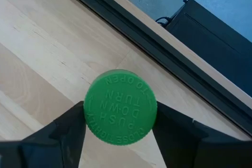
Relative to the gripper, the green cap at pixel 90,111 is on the left.
